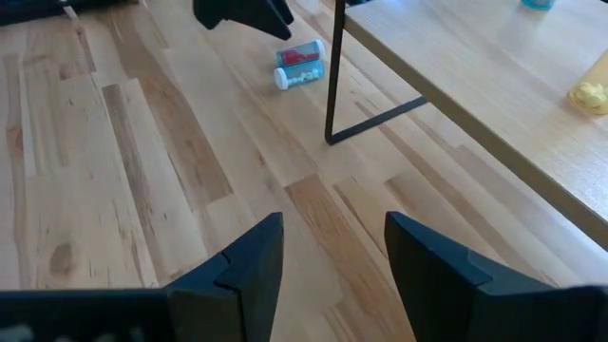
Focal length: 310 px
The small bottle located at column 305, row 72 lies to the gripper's left.
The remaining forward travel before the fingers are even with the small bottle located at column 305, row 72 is 0.328 meters.
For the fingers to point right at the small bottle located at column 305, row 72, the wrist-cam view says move up.
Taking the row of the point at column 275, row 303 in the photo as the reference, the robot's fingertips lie above it.
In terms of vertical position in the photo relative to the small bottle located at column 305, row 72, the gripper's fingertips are further down.
